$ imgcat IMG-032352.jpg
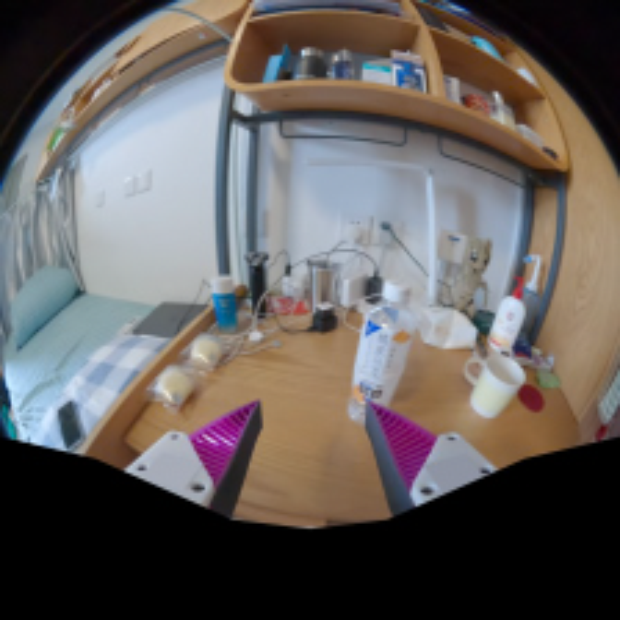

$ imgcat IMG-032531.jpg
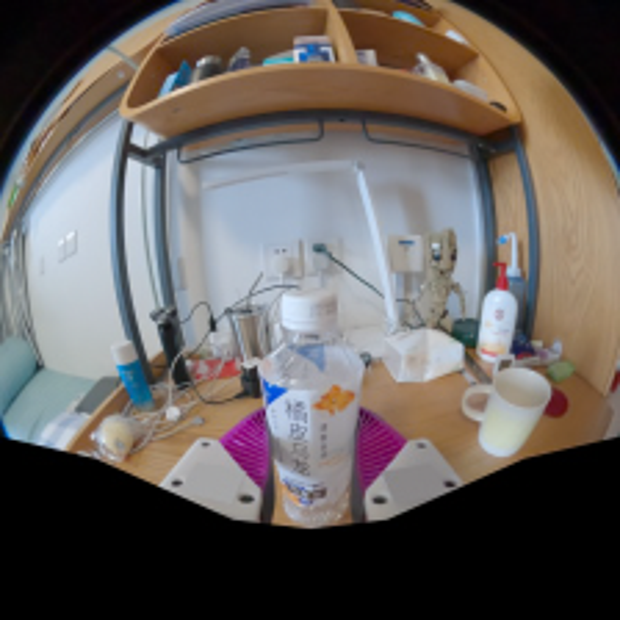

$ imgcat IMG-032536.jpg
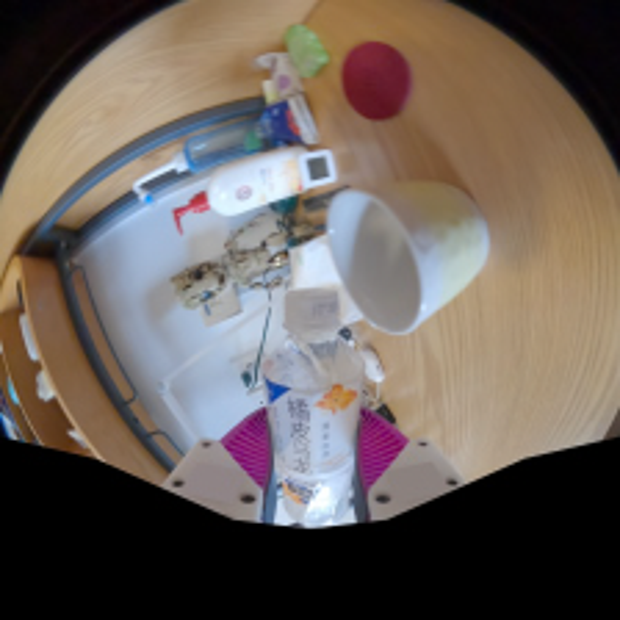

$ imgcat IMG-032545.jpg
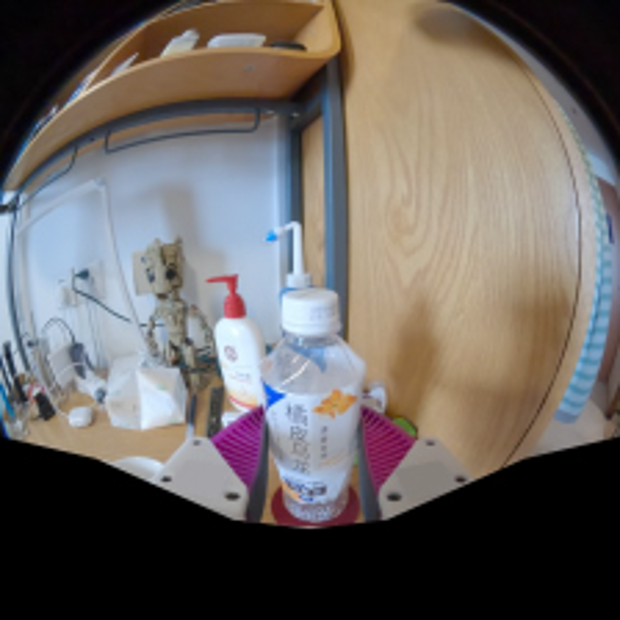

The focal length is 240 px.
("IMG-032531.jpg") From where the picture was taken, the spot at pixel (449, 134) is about 14 inches away.
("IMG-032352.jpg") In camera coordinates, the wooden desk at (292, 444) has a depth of 11 inches.
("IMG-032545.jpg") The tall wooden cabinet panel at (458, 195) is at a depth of 7 inches.
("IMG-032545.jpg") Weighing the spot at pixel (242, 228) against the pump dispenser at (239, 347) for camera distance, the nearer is the pump dispenser at (239, 347).
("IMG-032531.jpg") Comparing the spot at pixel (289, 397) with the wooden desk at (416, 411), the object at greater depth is the wooden desk at (416, 411).
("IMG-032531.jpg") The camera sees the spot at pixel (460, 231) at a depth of 21 inches.
